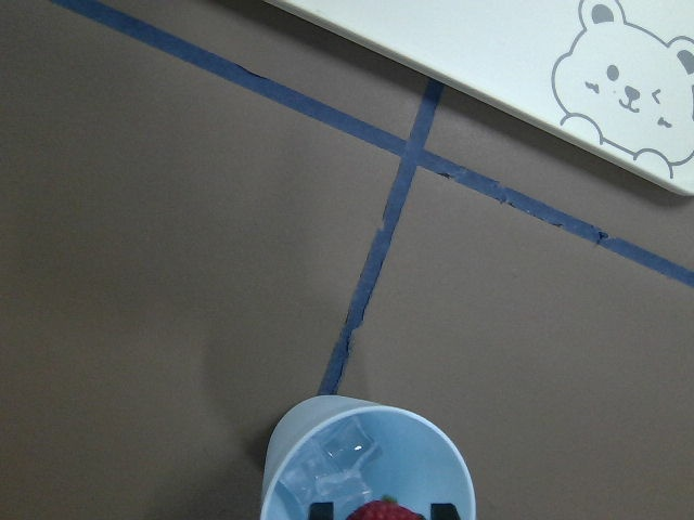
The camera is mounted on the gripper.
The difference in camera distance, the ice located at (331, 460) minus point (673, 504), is -0.052 metres.
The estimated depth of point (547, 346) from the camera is 0.285 metres.
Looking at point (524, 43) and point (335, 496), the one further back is point (524, 43).
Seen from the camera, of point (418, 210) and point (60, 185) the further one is point (418, 210).
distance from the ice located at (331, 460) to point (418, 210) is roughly 0.136 metres
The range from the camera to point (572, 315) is 0.291 metres.
